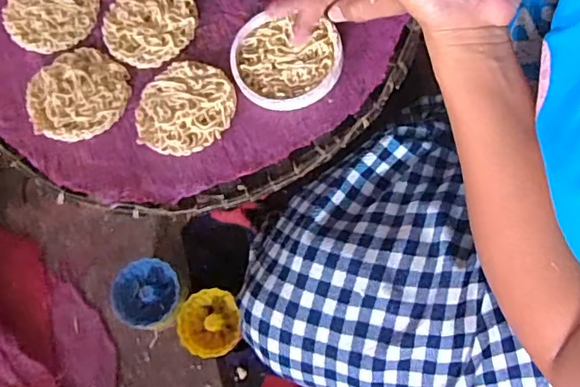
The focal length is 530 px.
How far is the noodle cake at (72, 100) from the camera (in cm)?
41.6
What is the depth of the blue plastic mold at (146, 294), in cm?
51.6
